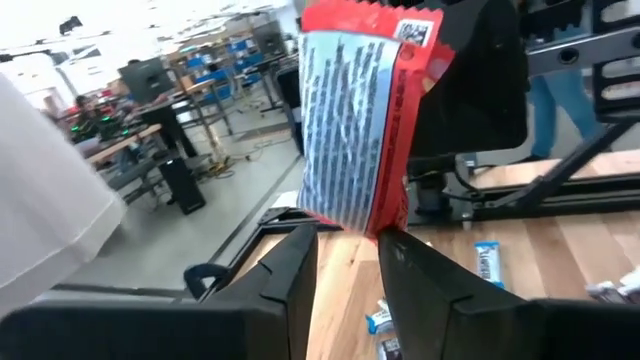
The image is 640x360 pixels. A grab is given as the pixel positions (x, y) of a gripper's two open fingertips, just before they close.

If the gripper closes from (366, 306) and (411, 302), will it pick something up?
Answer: No

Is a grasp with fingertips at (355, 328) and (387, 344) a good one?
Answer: No

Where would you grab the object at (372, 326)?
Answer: [[361, 331], [395, 322]]

